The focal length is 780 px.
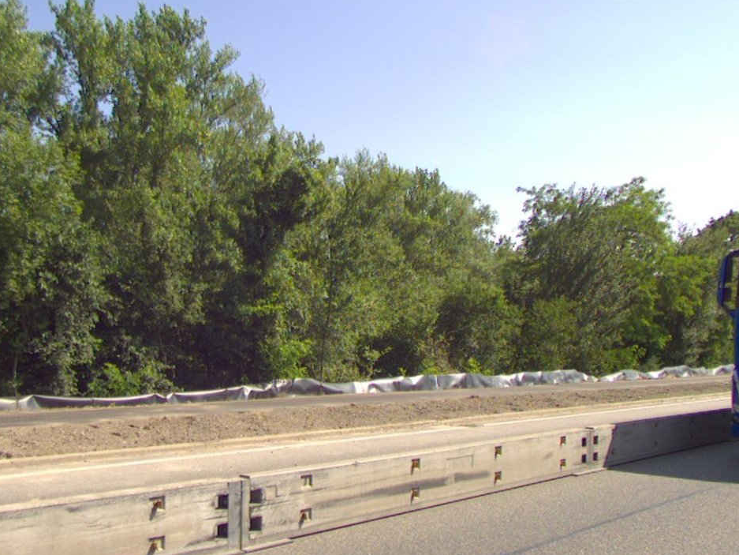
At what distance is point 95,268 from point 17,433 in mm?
7334

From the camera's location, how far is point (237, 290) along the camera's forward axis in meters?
20.1

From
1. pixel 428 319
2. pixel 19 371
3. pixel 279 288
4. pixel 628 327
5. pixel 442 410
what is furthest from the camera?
pixel 628 327

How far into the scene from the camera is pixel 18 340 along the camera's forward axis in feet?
50.1

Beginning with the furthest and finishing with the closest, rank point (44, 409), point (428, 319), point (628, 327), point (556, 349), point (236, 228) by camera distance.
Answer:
point (628, 327) → point (556, 349) → point (428, 319) → point (236, 228) → point (44, 409)

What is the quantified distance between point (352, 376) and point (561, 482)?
53.9 feet

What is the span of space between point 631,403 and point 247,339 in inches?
421

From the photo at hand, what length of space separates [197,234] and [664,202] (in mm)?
29957

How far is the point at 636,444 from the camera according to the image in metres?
11.2

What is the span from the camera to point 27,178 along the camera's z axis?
600 inches

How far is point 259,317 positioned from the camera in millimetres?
20597

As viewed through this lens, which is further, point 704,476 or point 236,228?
point 236,228

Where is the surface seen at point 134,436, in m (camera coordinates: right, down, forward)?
(-3.36, 2.19, 10.76)

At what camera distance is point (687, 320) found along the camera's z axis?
48.5 m

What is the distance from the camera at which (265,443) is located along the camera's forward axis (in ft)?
38.9

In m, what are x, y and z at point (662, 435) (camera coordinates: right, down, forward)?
(4.06, 2.18, 11.97)

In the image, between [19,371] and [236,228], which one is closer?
[19,371]

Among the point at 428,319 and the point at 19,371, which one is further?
the point at 428,319

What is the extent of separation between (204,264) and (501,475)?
1400 centimetres

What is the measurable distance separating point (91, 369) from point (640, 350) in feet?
122

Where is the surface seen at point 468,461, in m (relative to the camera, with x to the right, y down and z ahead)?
(0.95, 1.75, 7.96)

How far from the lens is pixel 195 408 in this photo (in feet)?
47.1

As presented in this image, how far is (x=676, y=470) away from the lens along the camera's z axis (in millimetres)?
10532
